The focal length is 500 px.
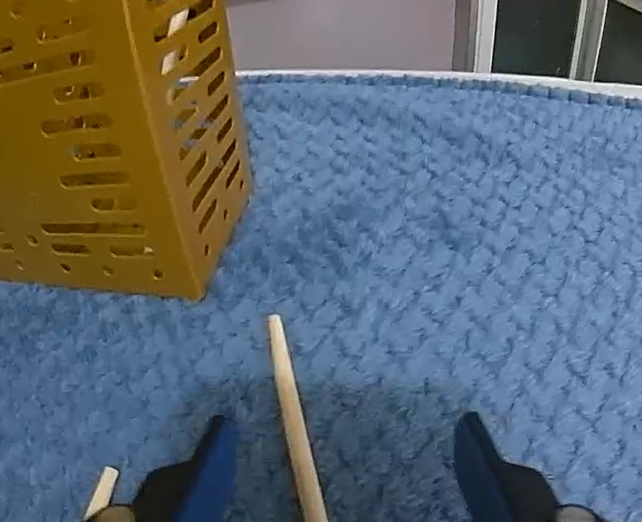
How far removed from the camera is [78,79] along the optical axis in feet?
0.428

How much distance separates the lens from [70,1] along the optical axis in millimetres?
113

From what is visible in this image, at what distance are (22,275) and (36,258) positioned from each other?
0.019m

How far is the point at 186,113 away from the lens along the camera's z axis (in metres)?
0.164

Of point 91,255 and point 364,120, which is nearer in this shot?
point 91,255

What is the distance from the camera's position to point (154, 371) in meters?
0.162

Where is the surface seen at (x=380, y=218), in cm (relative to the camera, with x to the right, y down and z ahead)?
(2.5, -1.8, 21.2)

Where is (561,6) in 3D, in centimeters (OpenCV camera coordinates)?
(57.3, -63.2, 99.8)

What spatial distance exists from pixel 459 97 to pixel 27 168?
0.819 ft

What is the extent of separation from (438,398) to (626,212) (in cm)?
14.3

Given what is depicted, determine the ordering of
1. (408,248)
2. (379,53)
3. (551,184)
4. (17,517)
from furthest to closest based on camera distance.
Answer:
(379,53) → (551,184) → (408,248) → (17,517)

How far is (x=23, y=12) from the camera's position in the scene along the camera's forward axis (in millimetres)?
116

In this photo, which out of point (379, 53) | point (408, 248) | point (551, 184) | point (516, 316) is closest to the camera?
point (516, 316)

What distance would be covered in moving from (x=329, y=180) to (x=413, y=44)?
3.323 ft

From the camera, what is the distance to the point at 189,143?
0.170m

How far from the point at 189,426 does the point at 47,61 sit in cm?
12.1

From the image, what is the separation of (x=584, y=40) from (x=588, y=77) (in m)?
0.099

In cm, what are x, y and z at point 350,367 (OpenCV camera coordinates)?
(0.9, 3.4, 15.8)

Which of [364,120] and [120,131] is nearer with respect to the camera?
[120,131]

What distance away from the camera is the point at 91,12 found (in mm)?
115

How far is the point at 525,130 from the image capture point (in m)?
0.267

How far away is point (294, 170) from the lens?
0.246 m

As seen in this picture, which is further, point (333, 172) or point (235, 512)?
point (333, 172)
